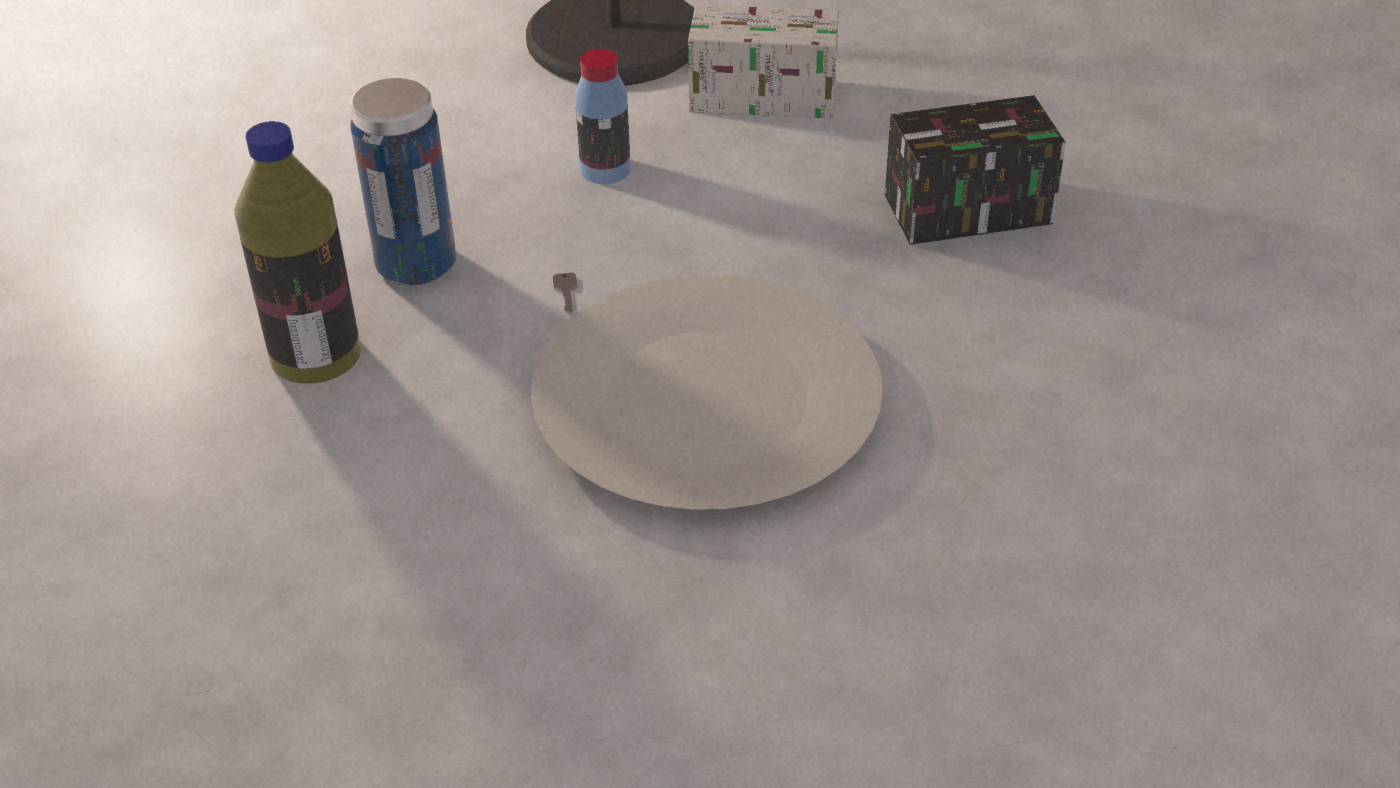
(1) please estimate depth for the plate seen at (706, 391)
I need it in m. Answer in a sentence.
Solution: The plate seen at (706, 391) sits 1.24 m from the camera.
(2) Distance, the surface at (909, 142) to the bottle seen at (295, 262), in m? Answer in a sentence.
Solution: Taking depth into account, the surface at (909, 142) and the bottle seen at (295, 262) are 0.48 m apart.
(3) what's the real distance the plate seen at (706, 391) to the key seen at (565, 286)
I need it in m. Answer in a sentence.
Solution: From the plate seen at (706, 391) to the key seen at (565, 286) it is 0.16 m.
(4) Would you say the surface at (422, 105) sits under 0.67 m away from the camera?
Solution: No
(5) Farther one, the surface at (867, 135) or the bottle seen at (295, 262)? Answer in a sentence.
Solution: Of the surface at (867, 135) and the bottle seen at (295, 262), the one sitting further away is the surface at (867, 135).
